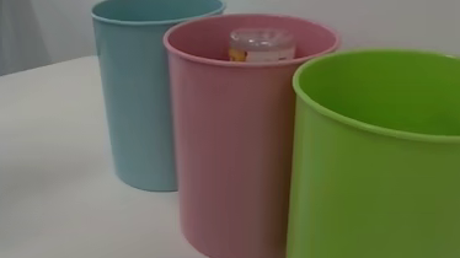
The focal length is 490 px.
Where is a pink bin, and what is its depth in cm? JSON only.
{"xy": [234, 139], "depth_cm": 40.0}
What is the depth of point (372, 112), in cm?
41.9
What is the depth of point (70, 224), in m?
0.55
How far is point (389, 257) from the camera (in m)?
0.31
